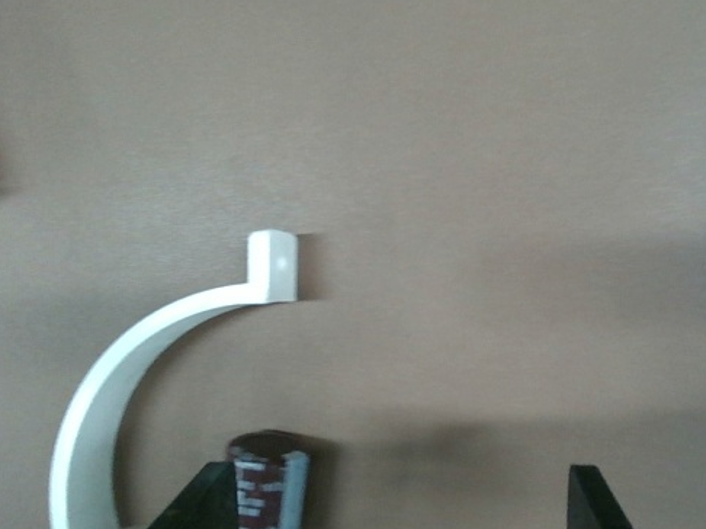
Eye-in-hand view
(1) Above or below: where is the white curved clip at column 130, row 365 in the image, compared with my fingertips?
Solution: above
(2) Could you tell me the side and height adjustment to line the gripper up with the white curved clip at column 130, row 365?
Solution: 103 millimetres to the left, 28 millimetres up
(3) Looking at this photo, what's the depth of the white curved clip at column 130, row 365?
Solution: approximately 205 millimetres
